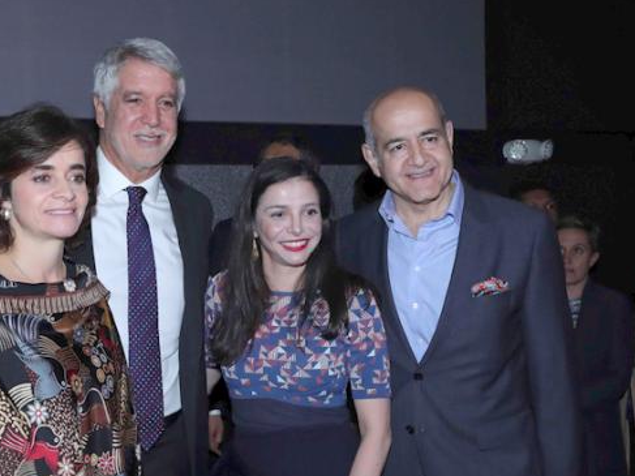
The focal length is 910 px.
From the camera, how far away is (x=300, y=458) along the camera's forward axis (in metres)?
2.20

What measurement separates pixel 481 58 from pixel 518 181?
2.12 ft

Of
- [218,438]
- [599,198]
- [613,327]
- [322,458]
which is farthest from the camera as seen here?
[599,198]

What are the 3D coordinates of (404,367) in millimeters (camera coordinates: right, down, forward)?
(218, 324, 2293)

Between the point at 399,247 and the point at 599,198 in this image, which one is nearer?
the point at 399,247

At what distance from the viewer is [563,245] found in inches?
140

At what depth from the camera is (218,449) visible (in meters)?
2.96

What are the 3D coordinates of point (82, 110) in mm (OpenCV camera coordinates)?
(-807, -440, 3105)

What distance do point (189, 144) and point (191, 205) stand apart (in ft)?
2.83

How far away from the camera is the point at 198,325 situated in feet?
8.17

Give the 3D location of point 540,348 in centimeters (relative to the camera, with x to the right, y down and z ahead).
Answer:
(55, 28, 230)

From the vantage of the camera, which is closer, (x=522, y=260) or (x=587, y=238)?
(x=522, y=260)

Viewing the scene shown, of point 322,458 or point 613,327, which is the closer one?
point 322,458

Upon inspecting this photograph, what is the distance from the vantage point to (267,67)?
140 inches

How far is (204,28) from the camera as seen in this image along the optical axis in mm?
3383

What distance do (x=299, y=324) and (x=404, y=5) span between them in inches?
85.0

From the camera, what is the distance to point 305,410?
2218mm

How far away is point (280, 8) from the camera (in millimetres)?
3587

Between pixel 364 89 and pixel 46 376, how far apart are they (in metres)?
2.37

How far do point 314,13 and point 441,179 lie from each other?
5.26 ft

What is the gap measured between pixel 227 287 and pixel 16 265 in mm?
628

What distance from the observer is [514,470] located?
7.49ft

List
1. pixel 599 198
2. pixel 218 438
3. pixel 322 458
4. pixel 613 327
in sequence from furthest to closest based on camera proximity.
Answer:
pixel 599 198 → pixel 613 327 → pixel 218 438 → pixel 322 458
